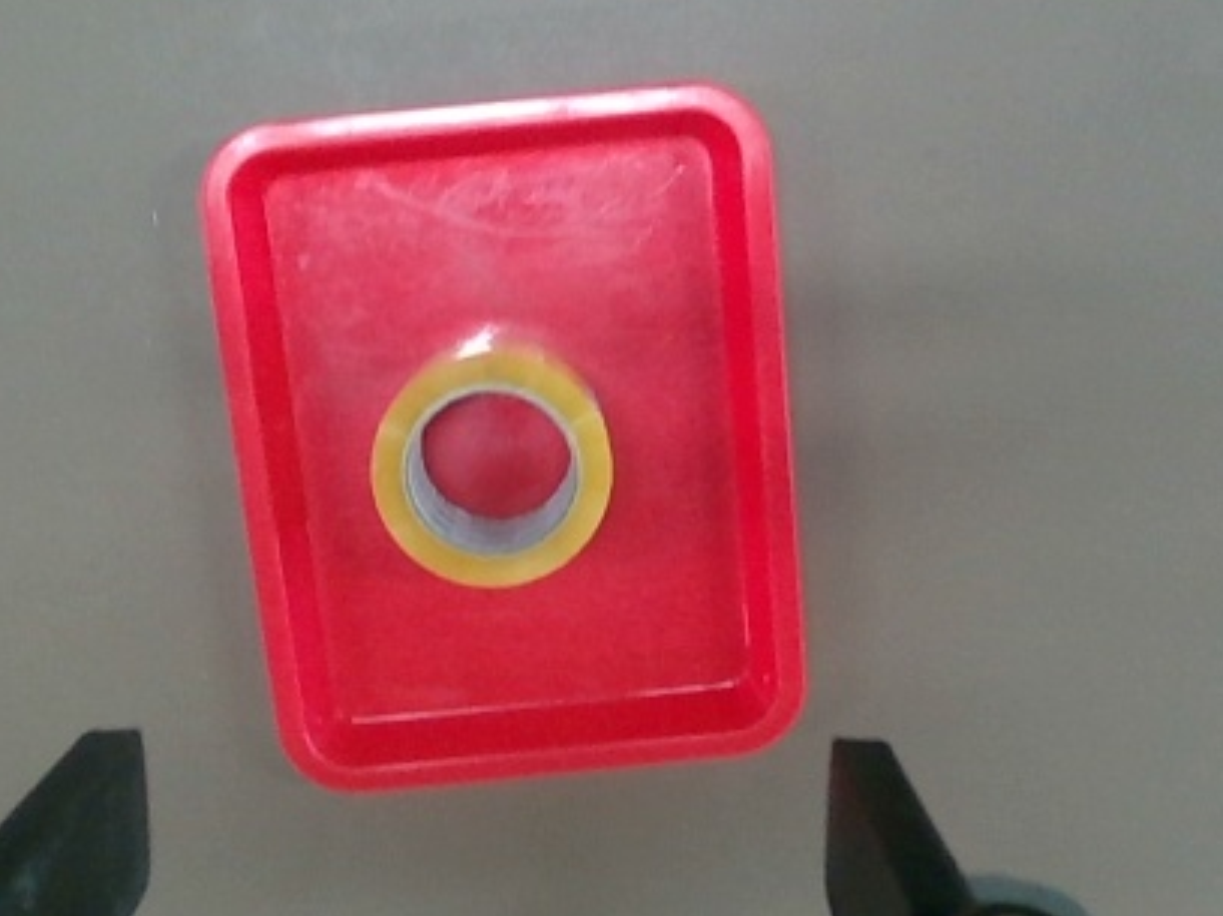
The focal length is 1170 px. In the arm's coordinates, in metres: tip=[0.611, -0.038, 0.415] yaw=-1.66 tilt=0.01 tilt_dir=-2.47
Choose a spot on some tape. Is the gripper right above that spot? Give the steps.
Tape: at (485, 551)
Going straight down, the gripper lands at: (536, 372)
Offset right in the image ≈ -0.027 m
Offset up in the image ≈ -0.085 m
Image right, in the arm's axes = (cos(yaw), sin(yaw)) = (cos(-1.66), sin(-1.66)) = (-0.089, -0.996)
Image up, in the arm's axes = (-sin(yaw), cos(yaw)) = (0.996, -0.089)
Move = offset right × image right + offset up × image up = -0.027 × (-0.089, -0.996) + (-0.085) × (0.996, -0.089) = (-0.082, 0.034) m
Goal = tip + move = (0.611, -0.038) + (-0.082, 0.034) = (0.529, -0.004) m
Length of the move = √((-0.082)² + 0.034²) = 0.089 m
Lined up (within 0.02 m)? 0.089 ≥ 0.02, so no
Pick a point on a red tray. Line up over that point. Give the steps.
Red tray: at (524, 265)
Going straight down, the gripper lands at: (536, 372)
Offset right in the image ≈ -0.006 m
Offset up in the image ≈ 0.047 m
Image right, in the arm's axes = (cos(yaw), sin(yaw)) = (cos(-1.66), sin(-1.66)) = (-0.089, -0.996)
Image up, in the arm's axes = (-sin(yaw), cos(yaw)) = (0.996, -0.089)
Move = offset right × image right + offset up × image up = -0.006 × (-0.089, -0.996) + 0.047 × (0.996, -0.089) = (0.047, 0.002) m
Goal = tip + move = (0.611, -0.038) + (0.047, 0.002) = (0.658, -0.036) m
Length of the move = √(0.047² + 0.002²) = 0.047 m
Lined up to begin with (within 0.02 m)? 0.047 ≥ 0.02, so no
